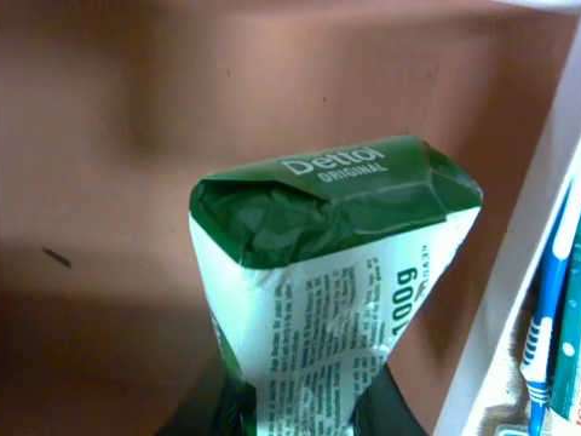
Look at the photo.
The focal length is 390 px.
Need to know if pixel 413,97 is further from the camera than pixel 386,162.
(a) No (b) Yes
b
What's the camera depth reading for pixel 458,189?
(a) 0.040 m (b) 0.069 m (c) 0.118 m
b
Give me the range from the camera to pixel 217,95.
(a) 0.355 m (b) 0.766 m (c) 0.076 m (d) 0.164 m
d
Pixel 93,236 is how far from the camera?
(a) 0.300 m (b) 0.184 m (c) 0.489 m
b
Checking: how far is pixel 515,120 from my camera right now?
(a) 0.057 m (b) 0.107 m (c) 0.030 m (d) 0.016 m
b
